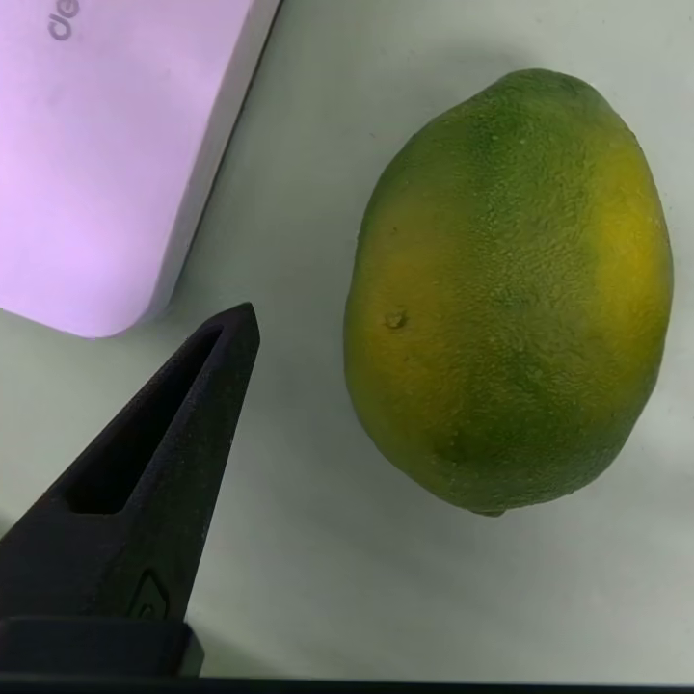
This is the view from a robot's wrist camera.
I need the width of the lime-like fruit. (in cm)
Answer: 5.5 cm.
Next: overall length of the lime-like fruit. (in cm)
Answer: 8.0 cm.
What is the depth value of the lime-like fruit? (in cm)
Answer: 9.5 cm.
